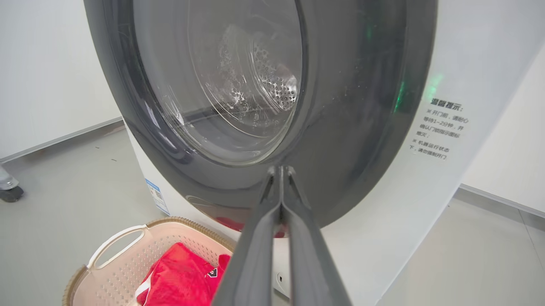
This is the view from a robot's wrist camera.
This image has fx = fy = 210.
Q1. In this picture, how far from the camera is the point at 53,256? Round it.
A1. 0.48 m

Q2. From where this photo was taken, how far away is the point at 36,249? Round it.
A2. 0.49 m

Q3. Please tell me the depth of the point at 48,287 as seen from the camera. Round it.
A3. 0.43 m

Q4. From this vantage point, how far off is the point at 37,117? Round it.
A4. 0.69 m

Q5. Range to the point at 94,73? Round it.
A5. 0.79 m

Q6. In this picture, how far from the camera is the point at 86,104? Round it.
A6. 0.80 m

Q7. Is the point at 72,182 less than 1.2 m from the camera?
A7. Yes

